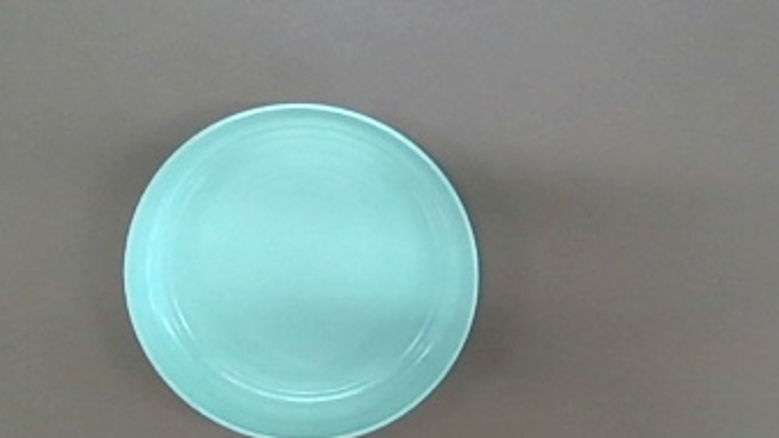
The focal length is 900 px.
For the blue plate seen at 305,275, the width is 198 mm.
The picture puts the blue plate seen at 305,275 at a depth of 524 mm.
